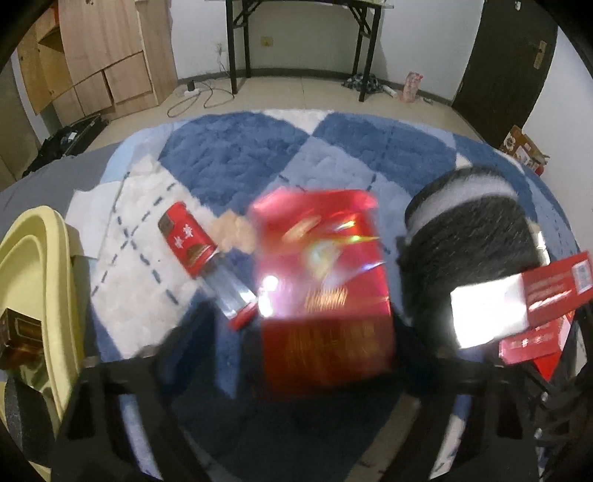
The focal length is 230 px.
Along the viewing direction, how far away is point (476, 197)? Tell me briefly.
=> The depth is 7.0 cm.
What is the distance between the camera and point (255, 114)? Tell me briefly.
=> Its depth is about 19.0 cm.
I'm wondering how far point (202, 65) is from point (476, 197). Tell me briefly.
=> Around 203.8 cm.
